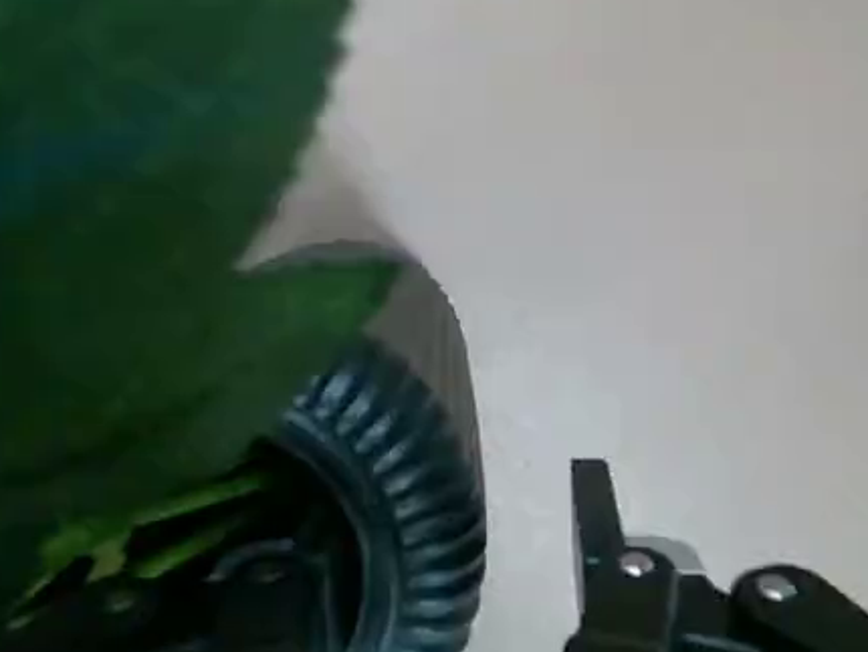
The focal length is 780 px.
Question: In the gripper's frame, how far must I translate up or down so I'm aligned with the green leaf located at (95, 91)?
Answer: up by 8.4 cm

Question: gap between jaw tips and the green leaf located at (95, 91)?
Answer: 19.1 cm

